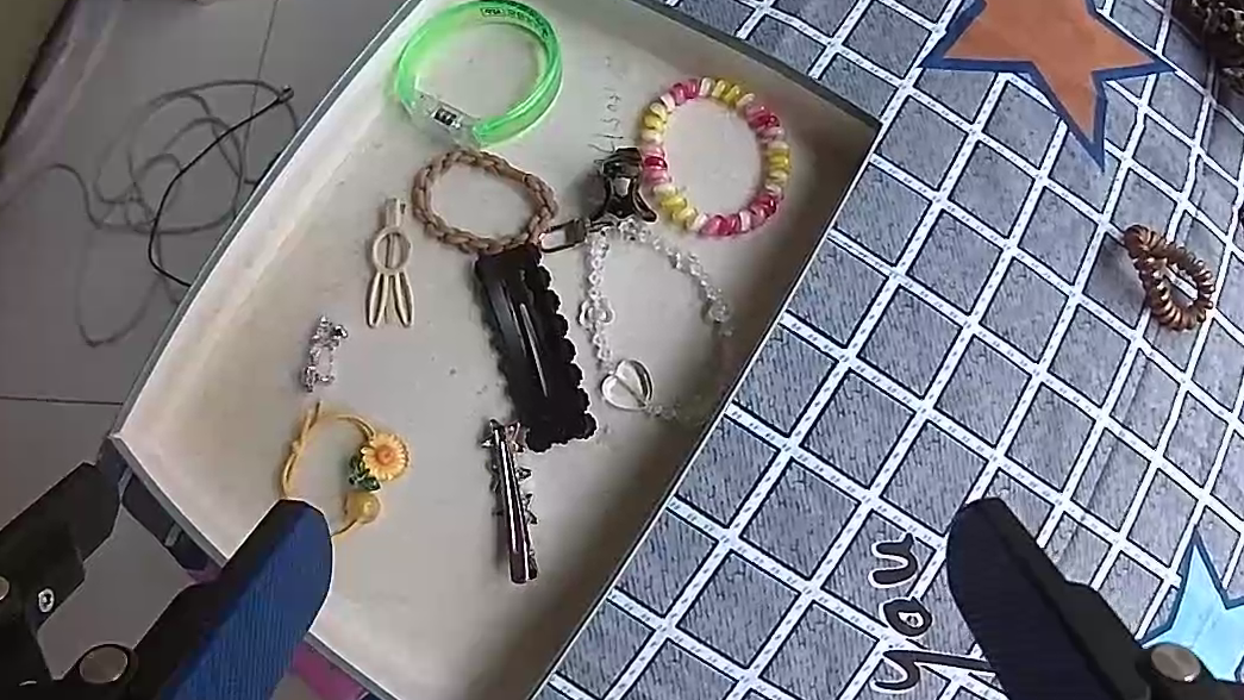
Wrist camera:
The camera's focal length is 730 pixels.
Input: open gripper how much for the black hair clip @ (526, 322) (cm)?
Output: 2.9
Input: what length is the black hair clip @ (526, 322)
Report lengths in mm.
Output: 79
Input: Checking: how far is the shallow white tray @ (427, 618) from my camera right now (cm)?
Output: 26.5
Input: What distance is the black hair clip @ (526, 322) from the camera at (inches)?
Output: 11.3
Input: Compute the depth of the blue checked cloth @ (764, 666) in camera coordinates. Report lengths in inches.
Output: 10.2
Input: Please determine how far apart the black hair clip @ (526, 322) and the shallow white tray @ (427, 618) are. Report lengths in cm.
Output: 12.7
